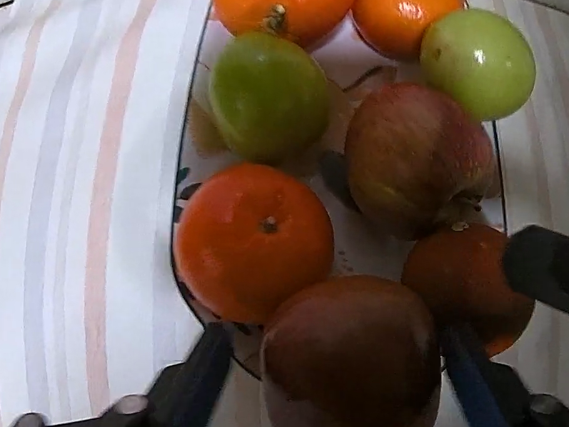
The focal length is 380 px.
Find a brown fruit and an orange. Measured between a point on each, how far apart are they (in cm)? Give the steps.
Brown fruit: pixel (351, 359), depth: about 9.7 cm
Orange: pixel (254, 234), depth: about 13.0 cm
Offset in the image plane: about 4.5 cm
Depth offset = 13.0 - 9.7 = 3.3 cm
Distance = sqrt(offset in the image plane^2 + depth offset^2) = sqrt(4.5^2 + 3.3^2) = 5.6 cm
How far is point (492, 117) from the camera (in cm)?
16.6
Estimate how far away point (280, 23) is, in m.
0.148
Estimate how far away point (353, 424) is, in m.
0.095
